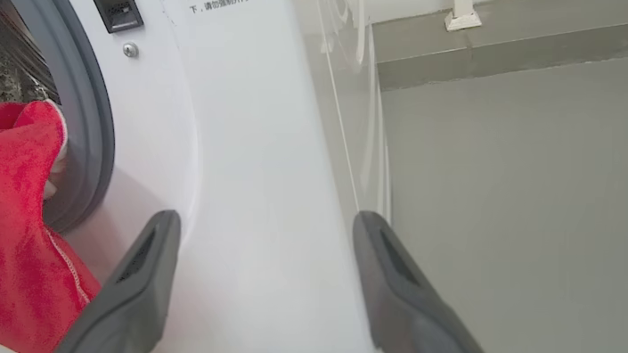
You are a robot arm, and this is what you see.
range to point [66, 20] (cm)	22.0
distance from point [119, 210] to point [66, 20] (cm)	14.6
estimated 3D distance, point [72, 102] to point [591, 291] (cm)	57.2
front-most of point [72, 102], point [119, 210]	point [72, 102]
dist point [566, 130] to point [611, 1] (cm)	36.7
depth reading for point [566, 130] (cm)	76.0
